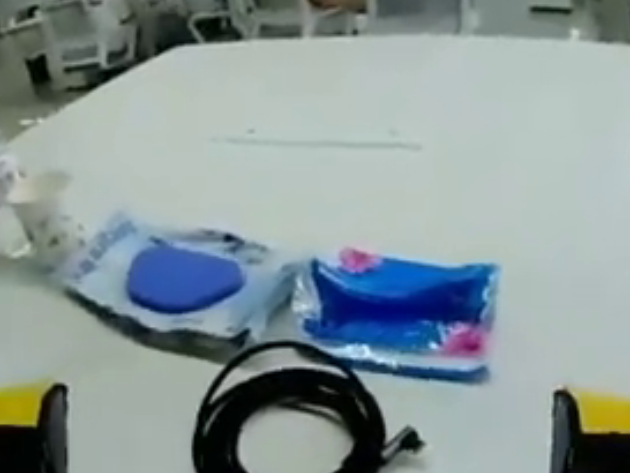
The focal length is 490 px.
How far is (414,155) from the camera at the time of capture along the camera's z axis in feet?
1.804

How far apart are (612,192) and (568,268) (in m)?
0.144

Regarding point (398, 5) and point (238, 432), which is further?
point (398, 5)

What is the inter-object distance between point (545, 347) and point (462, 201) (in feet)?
0.636

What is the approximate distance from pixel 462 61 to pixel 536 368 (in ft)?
2.333

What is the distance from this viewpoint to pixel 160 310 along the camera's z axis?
0.364m

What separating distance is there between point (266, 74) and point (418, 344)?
71.6cm

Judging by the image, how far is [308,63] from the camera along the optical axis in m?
0.937

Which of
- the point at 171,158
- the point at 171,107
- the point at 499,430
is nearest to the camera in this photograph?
the point at 499,430

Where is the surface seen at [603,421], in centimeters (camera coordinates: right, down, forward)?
(6.0, 4.1, 8.5)

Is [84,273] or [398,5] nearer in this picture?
[84,273]

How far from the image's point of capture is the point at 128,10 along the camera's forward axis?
3058mm

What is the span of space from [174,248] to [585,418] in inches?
15.23

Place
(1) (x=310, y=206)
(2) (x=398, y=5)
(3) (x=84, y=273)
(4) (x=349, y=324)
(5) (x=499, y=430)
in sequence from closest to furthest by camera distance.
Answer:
(5) (x=499, y=430) < (4) (x=349, y=324) < (3) (x=84, y=273) < (1) (x=310, y=206) < (2) (x=398, y=5)

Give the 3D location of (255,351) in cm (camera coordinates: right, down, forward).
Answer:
(-4.0, 7.9, 32.3)

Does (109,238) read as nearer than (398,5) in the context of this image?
Yes

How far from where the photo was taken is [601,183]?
452 mm

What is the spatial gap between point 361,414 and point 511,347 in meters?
0.114

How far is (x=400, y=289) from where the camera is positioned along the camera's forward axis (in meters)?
0.330

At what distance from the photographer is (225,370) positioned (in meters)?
0.283

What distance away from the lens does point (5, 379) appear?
0.317m

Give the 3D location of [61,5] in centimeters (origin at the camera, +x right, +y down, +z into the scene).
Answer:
(-180.1, -158.3, 280.7)

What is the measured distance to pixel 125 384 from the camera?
0.314m
